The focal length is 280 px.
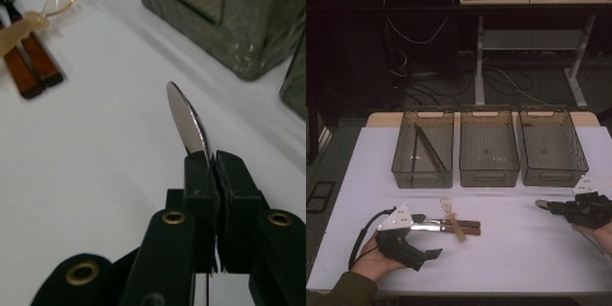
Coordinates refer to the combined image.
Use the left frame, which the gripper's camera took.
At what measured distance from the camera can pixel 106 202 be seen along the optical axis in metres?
0.17

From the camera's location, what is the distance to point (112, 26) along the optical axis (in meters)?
0.26

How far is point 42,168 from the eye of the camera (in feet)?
0.62

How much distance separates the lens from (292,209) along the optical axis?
0.15 meters

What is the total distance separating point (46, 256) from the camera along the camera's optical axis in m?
0.16

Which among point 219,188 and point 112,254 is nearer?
point 219,188

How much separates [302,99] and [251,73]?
43 mm

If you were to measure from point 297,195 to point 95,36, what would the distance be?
212 mm

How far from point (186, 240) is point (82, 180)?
0.422 ft

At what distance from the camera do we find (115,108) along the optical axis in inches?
8.14

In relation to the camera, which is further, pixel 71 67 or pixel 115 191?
pixel 71 67

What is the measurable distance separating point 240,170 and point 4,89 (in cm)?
21.5

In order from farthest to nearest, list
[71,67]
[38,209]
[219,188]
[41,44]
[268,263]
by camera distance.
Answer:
[41,44] → [71,67] → [38,209] → [219,188] → [268,263]

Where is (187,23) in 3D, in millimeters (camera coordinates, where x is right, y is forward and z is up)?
(28, 223, 105)

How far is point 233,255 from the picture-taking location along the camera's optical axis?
0.07m

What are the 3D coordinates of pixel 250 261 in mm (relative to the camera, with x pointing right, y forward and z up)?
(27, 74, -30)

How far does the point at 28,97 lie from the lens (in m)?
0.22

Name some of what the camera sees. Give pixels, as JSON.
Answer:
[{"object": "spoon", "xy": [187, 125]}]
